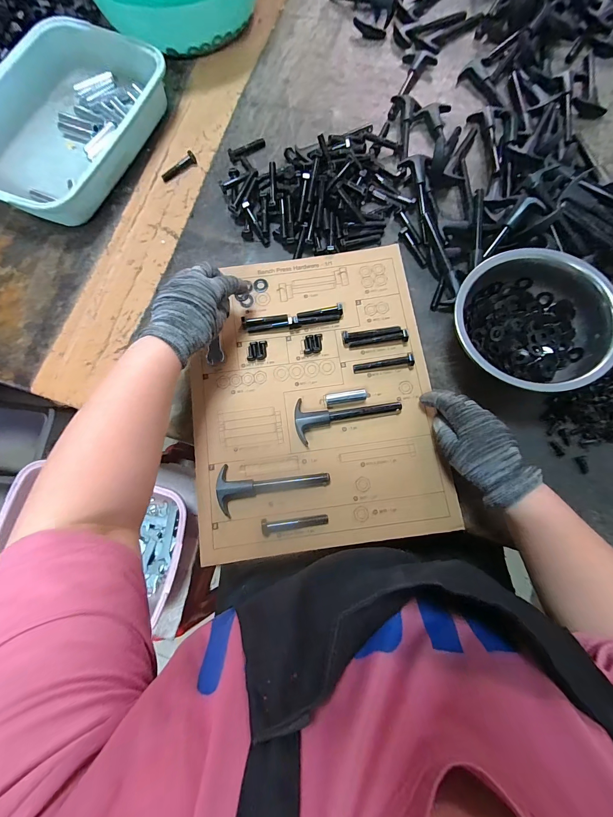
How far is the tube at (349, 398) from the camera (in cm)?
39.6
